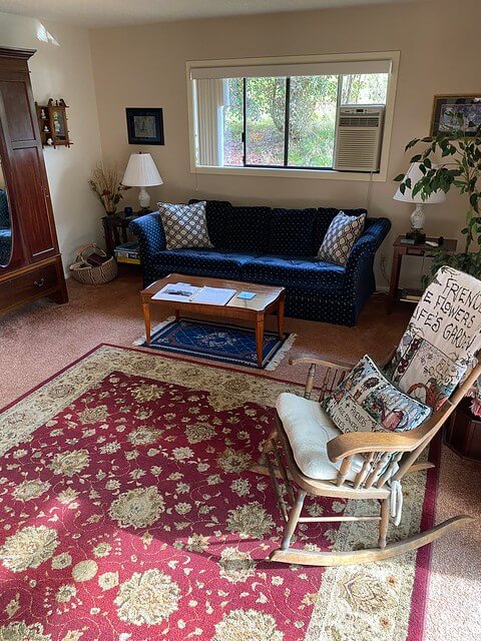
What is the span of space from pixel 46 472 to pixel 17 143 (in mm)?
2715

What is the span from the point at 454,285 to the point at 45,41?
448cm

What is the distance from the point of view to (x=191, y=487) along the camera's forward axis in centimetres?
236

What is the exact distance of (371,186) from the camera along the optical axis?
14.8 ft

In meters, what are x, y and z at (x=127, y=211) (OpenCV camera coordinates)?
(-1.24, -1.19, 5.29)

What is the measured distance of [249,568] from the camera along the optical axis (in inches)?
76.5

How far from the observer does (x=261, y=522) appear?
216 cm

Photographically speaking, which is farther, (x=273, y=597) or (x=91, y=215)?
(x=91, y=215)

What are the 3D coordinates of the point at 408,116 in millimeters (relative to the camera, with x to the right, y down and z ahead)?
(1462, -1776, 4195)

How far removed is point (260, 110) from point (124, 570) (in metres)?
4.22

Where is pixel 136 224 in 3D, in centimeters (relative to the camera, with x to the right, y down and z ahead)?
(-96, -89, 448)

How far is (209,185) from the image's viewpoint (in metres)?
5.16

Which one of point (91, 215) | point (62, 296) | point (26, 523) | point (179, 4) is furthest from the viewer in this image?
point (91, 215)

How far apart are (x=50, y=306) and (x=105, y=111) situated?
7.82 ft

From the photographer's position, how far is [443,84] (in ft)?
13.2

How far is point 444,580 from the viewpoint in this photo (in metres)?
1.89

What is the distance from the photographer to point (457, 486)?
237cm

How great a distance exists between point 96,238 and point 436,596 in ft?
16.3

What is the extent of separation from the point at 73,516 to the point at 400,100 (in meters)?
4.05

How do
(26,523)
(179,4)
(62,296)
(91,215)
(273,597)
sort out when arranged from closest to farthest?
(273,597), (26,523), (179,4), (62,296), (91,215)

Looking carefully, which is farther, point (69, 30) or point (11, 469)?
point (69, 30)

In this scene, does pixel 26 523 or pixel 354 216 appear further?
pixel 354 216

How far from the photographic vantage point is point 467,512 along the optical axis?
221 cm
